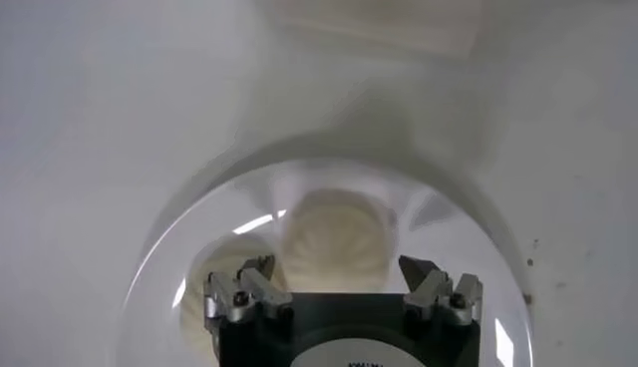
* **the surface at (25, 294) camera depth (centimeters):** 26.8
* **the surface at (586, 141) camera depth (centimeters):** 25.9
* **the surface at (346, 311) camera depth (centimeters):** 14.9
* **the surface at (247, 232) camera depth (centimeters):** 25.2
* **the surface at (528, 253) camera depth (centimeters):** 26.3
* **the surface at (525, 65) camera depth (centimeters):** 25.6
